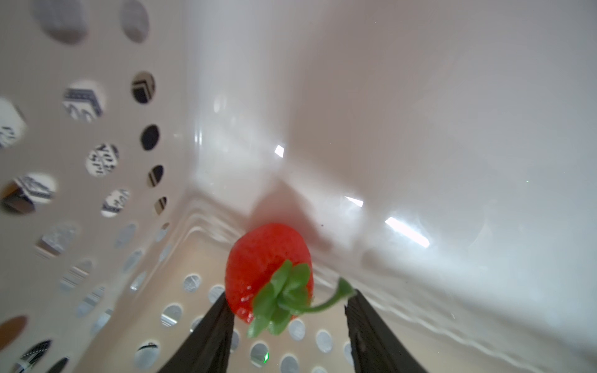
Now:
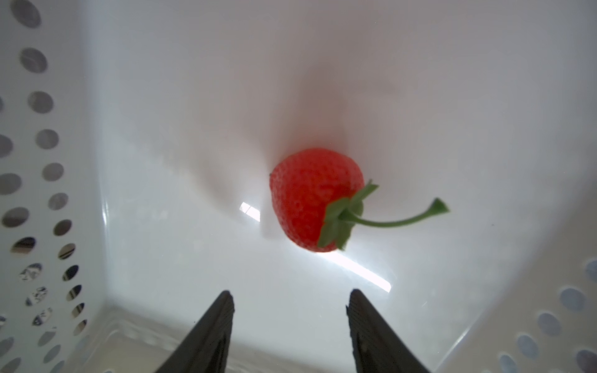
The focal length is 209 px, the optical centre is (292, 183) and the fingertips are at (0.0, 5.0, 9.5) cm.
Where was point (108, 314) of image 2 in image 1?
[189, 202]
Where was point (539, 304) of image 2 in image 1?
out of view
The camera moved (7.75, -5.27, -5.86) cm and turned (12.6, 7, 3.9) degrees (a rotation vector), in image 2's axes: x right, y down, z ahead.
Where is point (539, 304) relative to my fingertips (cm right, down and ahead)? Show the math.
In image 1: out of view, so can't triangulate
Estimated depth ≈ 10.4 cm
Right of the camera ≈ 12.4 cm
Down from the camera ≈ 5.6 cm
Offset = (right, down, depth) - fingertips = (12.4, 5.6, 10.4) - (0.0, 5.0, 9.5) = (12.4, 0.6, 0.9) cm
Between the fingers? no
